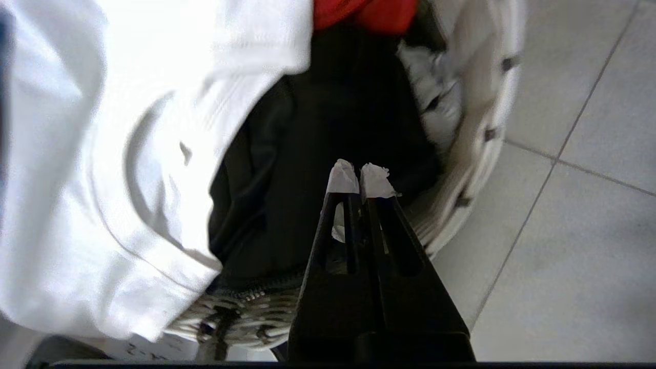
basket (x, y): (487,128)
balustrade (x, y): not in the image
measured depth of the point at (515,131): 49.6 cm
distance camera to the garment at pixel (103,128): 19.4 cm
